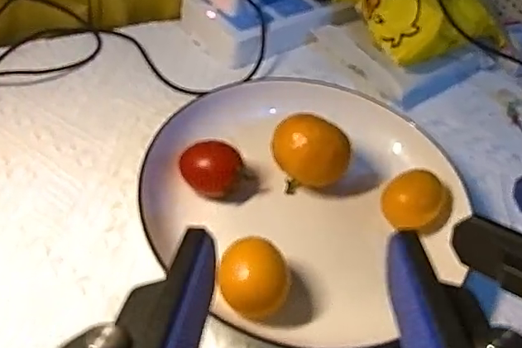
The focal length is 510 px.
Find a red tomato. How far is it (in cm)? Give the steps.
Location: (210, 164)
Endpoints: (185, 149), (235, 183)
Span in pixels = √((235 − 185)² + (183 − 149)²) = 60 px
True span ≈ 3.1 cm
Distance from the camera = focal length × true span ÷ span in pixels = 510 × 3.1 ÷ 60 = 26.4 cm
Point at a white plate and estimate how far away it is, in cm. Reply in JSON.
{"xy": [334, 235], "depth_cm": 26.6}
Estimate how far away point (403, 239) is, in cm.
11.1
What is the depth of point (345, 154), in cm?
27.1
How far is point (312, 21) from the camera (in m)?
0.396
